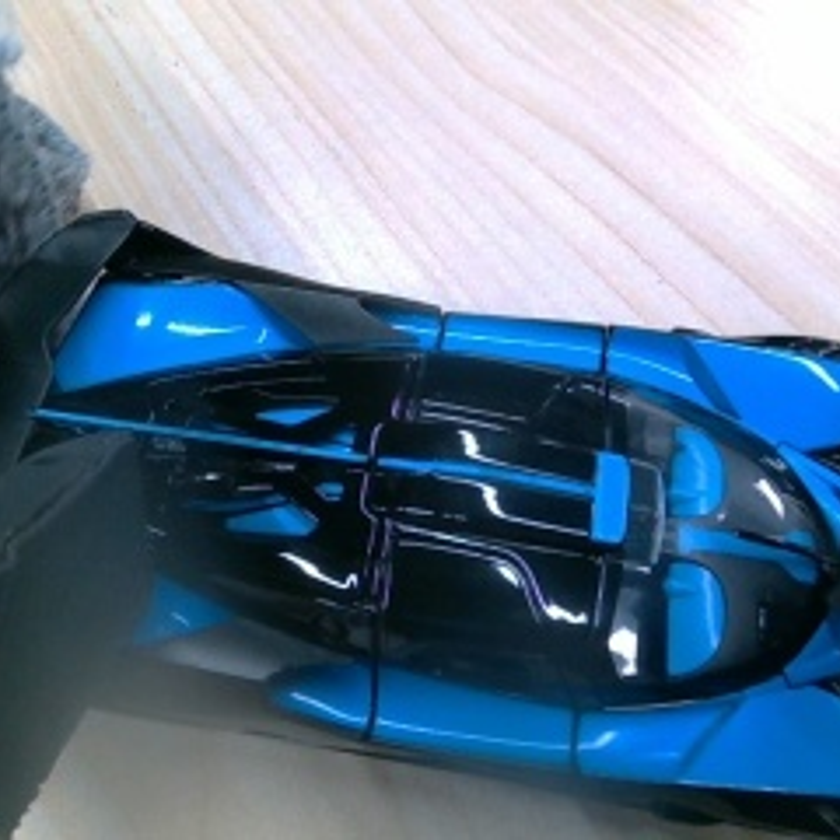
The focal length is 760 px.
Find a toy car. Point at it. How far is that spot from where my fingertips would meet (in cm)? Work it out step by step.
Where the fingertips would meet: at (486, 463), depth ≈ 11.2 cm
Toy car: at (495, 516), depth ≈ 9.1 cm
Forward = object depth − fingertip depth = 9.1 − 11.2 = -2.1 cm
Right of the fingertips ≈ -0.1 cm
Down from the fingertips ≈ 0.5 cm
Total distance = √(forward² + right² + down²) = √((-2.1)² + (-0.1)² + 0.5²) = 2.2 cm
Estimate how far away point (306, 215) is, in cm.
15.7
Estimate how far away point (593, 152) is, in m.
0.162
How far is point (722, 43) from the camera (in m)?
0.176
